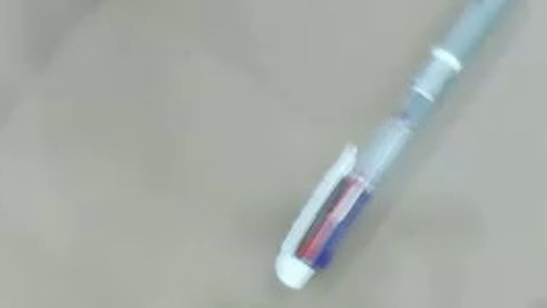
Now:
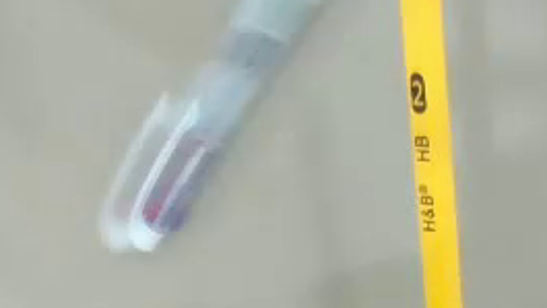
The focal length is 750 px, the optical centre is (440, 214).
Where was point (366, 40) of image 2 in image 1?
[499, 108]
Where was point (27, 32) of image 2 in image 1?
[185, 95]
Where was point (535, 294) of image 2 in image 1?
out of view
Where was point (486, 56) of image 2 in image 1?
out of view
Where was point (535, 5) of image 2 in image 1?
out of view
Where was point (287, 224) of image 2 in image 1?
[438, 258]
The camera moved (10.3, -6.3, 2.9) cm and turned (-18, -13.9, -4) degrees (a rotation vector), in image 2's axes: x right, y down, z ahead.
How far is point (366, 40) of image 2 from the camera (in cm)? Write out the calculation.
In image 1: (499, 108)
Lens distortion: small
With the camera's turn undone = (499, 108) rotated by (18, 13.9, 4) degrees = (725, -155)
Shift in x = 725 - 366 = 359 px
Pixels from centre = 725 - 440 = 285 px
Depth = (focal length · move right - pixels from centre · move ahead) / shift = (750 · 10.3 - 285 · 2.9) / 359 = (7725 - 826.5) / 359 = 6898.5 / 359 = 19.2 cm
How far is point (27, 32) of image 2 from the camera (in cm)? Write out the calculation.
In image 1: (185, 95)
Lens distortion: too large to triangulate
Estimated depth ≈ 20.0 cm
